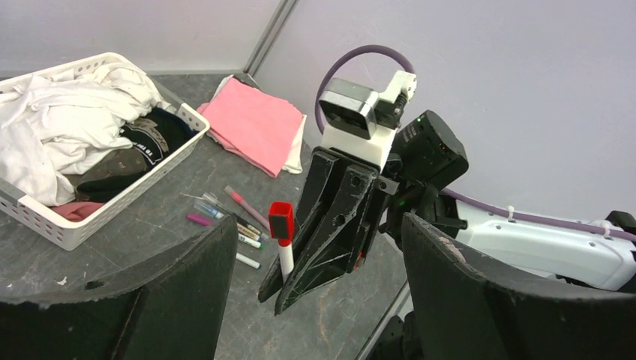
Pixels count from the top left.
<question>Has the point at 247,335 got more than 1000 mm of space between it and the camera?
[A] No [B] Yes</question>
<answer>A</answer>
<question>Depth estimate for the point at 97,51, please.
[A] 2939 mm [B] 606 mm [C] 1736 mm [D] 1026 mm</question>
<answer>B</answer>
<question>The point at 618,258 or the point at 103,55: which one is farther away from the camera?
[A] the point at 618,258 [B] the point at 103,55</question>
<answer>B</answer>
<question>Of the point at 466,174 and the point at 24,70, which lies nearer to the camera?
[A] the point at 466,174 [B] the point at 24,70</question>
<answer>B</answer>
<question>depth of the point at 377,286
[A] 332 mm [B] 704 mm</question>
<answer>B</answer>
